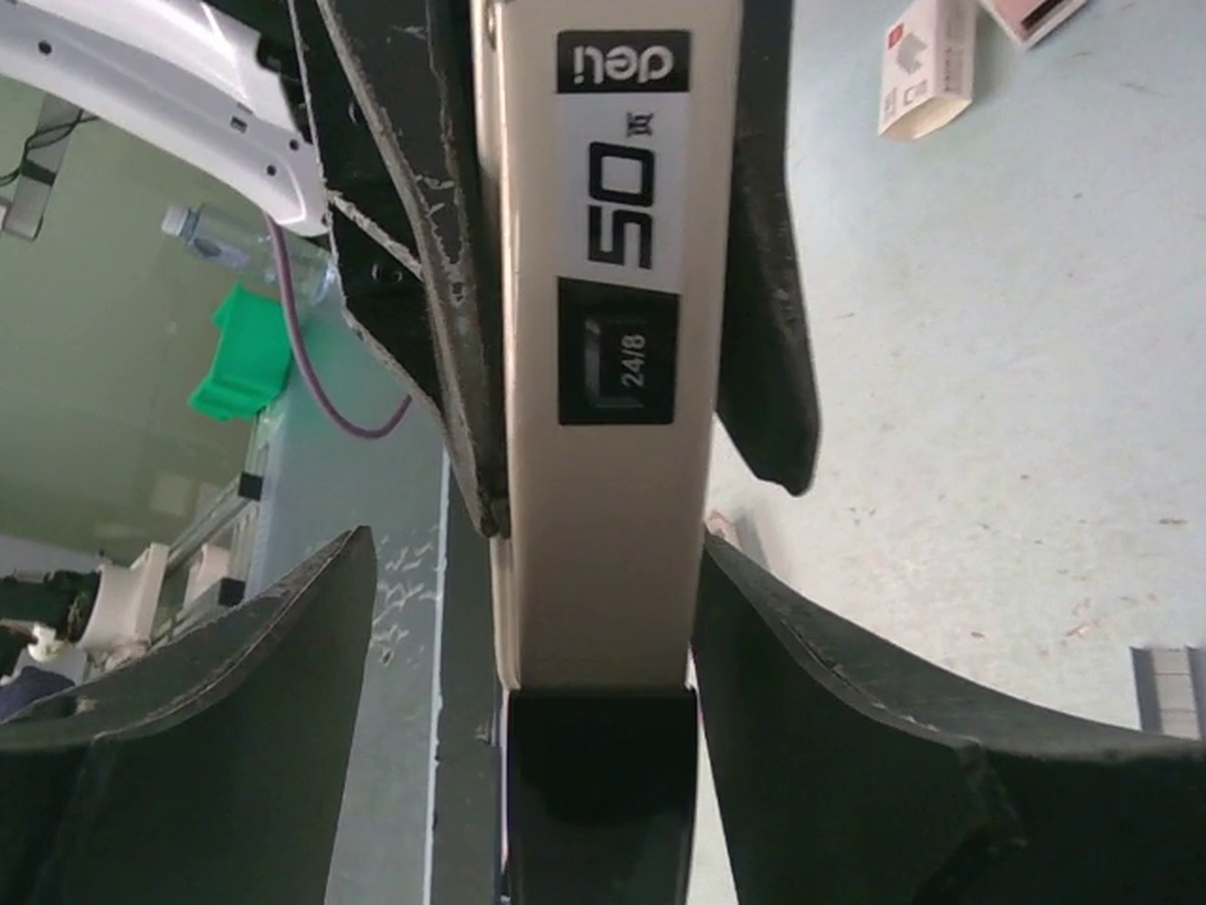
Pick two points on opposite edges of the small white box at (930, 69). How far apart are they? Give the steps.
Actual size ≈ 3.6 cm
Endpoints: (882, 68), (970, 71)
Size in the image = √((970 − 882)² + (71 − 68)²) = 88 px
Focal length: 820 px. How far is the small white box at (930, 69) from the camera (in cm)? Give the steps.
Distance = focal length × actual size ÷ size in the image = 820 × 3.6 ÷ 88 = 33.5 cm
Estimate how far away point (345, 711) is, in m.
0.122
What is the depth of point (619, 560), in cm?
9.8
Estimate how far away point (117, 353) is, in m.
1.596
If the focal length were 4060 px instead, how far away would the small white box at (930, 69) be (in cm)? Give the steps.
Distance = focal length × actual size ÷ size in the image = 4060 × 3.6 ÷ 88 = 166.1 cm
